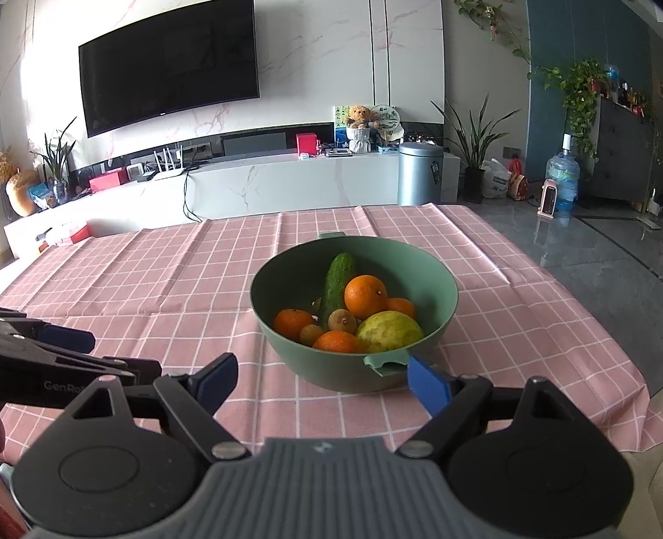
(1) The point at [282, 412] and the pink checked bench at pixel [158, 285]: which of them is farther from the lens?
Solution: The pink checked bench at pixel [158, 285]
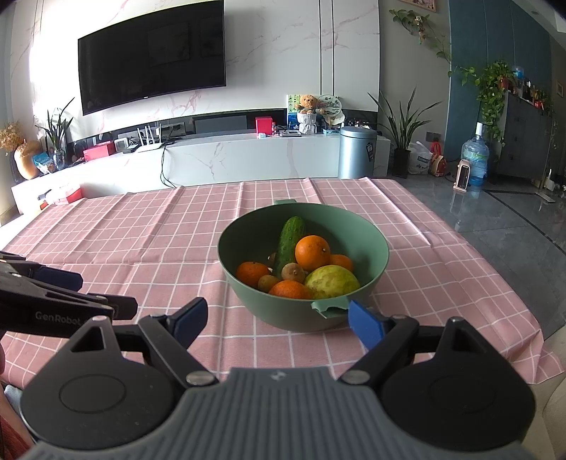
(2) The point at [394, 195] and the yellow-green pear-like fruit at pixel [333, 283]: which of them is farther from the lens?
Solution: The point at [394, 195]
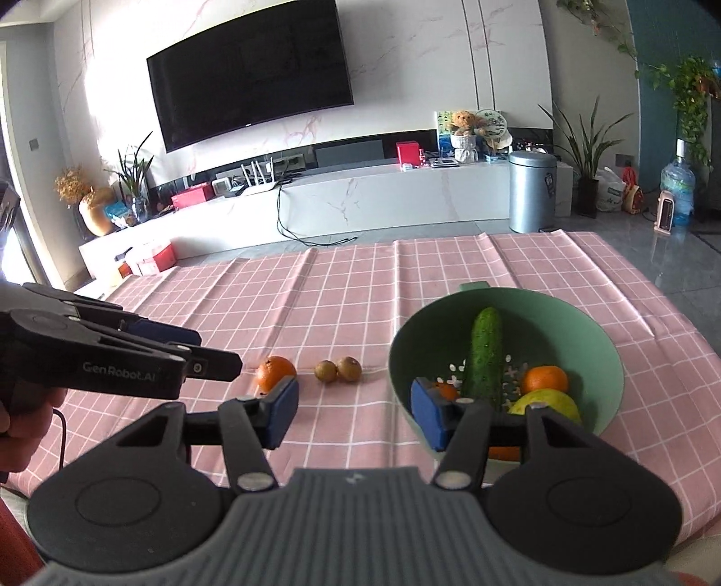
(3) The point at [224, 340] and the cucumber at pixel [485, 355]: which of them is farther from the lens?
Solution: The point at [224, 340]
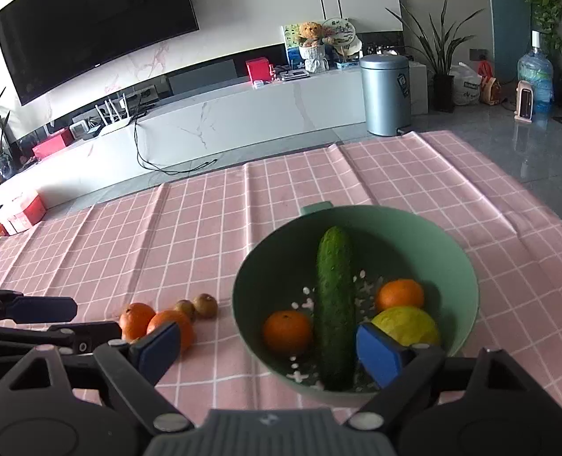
(4) The cucumber at pixel [335, 299] and the yellow-green pear at pixel [406, 326]: which of them is farther from the lens?
Solution: The cucumber
